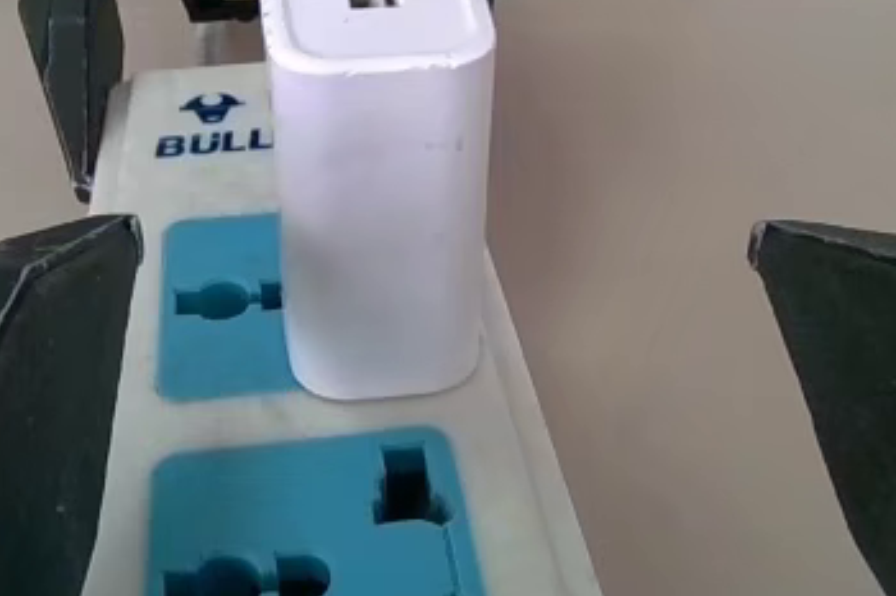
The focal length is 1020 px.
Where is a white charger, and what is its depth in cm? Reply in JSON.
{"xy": [380, 42], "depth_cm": 10.5}
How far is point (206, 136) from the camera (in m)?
0.168
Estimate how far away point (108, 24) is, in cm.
19.1
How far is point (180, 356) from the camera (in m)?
0.128
